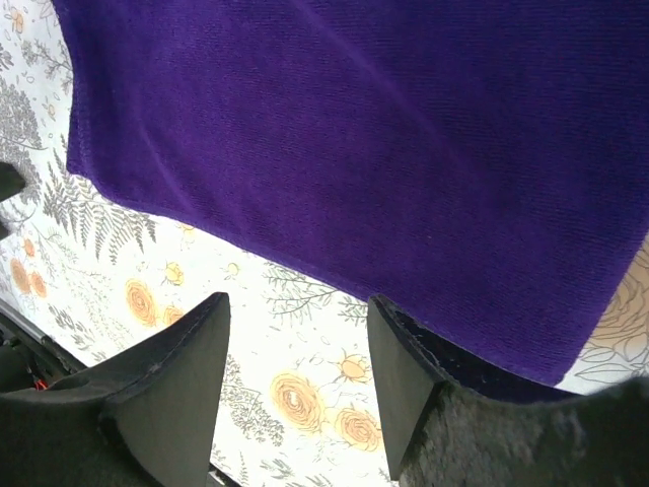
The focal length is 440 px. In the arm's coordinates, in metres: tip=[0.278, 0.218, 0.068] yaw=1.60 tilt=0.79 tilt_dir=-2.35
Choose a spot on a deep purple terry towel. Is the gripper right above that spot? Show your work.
Deep purple terry towel: at (423, 146)
Going straight down, the gripper lands at: (366, 256)
Offset right in the picture ~ 0.021 m
Offset up in the picture ~ 0.047 m
Picture right, in the arm's axes = (cos(yaw), sin(yaw)) = (cos(1.60), sin(1.60)) = (-0.029, 1.000)
Picture up, in the arm's axes = (-sin(yaw), cos(yaw)) = (-1.000, -0.029)
Move = offset right * picture right + offset up * picture up = 0.021 * (-0.029, 1.000) + 0.047 * (-1.000, -0.029) = (-0.048, 0.020) m
Target = tip + move = (0.278, 0.218) + (-0.048, 0.020) = (0.230, 0.238) m
Length of the move = sqrt((-0.048)**2 + 0.020**2) = 0.052 m
Lined up (within 0.02 m)? 0.052 >= 0.02, so no
